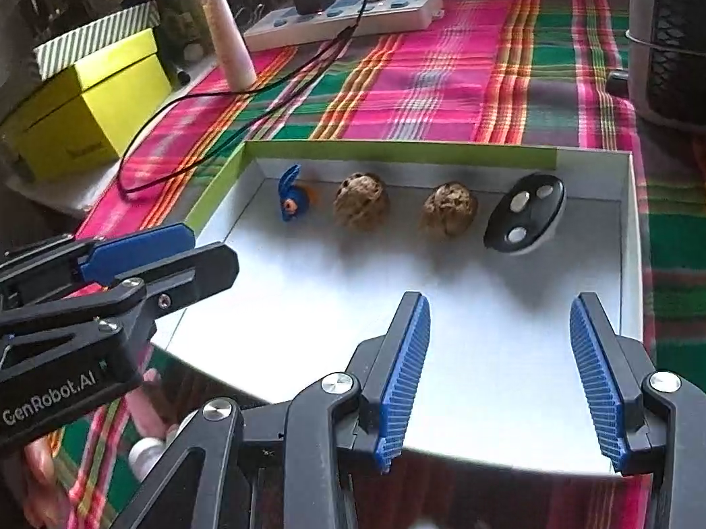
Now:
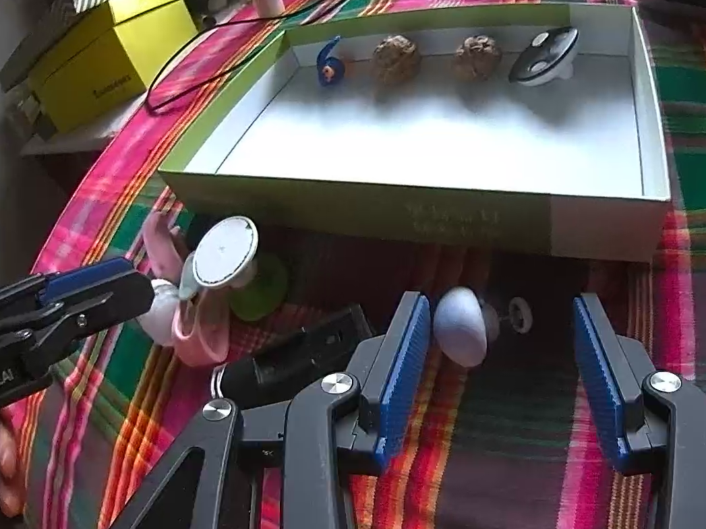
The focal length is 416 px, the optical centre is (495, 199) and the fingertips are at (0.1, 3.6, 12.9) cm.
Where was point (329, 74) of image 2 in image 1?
[291, 208]
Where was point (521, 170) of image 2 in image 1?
[491, 371]
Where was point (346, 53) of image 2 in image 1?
[312, 174]
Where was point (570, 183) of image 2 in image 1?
[541, 397]
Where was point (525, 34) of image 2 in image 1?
[505, 177]
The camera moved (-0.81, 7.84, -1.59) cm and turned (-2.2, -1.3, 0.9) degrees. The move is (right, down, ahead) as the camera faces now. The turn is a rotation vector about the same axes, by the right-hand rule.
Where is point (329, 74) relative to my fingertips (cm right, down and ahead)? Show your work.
Same point in image 1: (291, 208)
Lens distortion: too large to triangulate
Depth by eye: about 24.1 cm
Right of the camera: about -10.6 cm
Down from the camera: about -8.0 cm
From the fingertips = (right, down, depth) - fingertips = (-10.6, -8.0, 24.1) - (0.1, 3.6, 12.9) = (-10.7, -11.6, 11.2) cm
Would closing now pinch that exact spot? no
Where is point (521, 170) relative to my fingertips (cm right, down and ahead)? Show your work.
Same point in image 1: (491, 371)
Lens distortion: small
With the camera's turn undone = (491, 371) rotated by (2.2, 1.3, -0.9) degrees = (503, 353)
Parallax in y = 353 - 170 = 183 px
Pixels from centre = 353 - 199 = 154 px
Depth = (focal length * move down - pixels from centre * move ahead) / parallax = (416 * 7.84 - 154 * (-1.59)) / 183 = (3261.44 - (-244.86)) / 183 = 3506.3 / 183 = 19.2 cm
Right of the camera = (x - centre x) * depth / focal length = (521 - 495) * 19.2 / 416 = 1.2 cm
Down from the camera = (y - centre y) * depth / focal length = (170 - 199) * 19.2 / 416 = -1.3 cm
From the fingertips = (right, down, depth) - fingertips = (1.2, -1.3, 19.2) - (0.1, 3.6, 12.9) = (1.1, -4.9, 6.3) cm
Would closing now pinch that exact spot? no
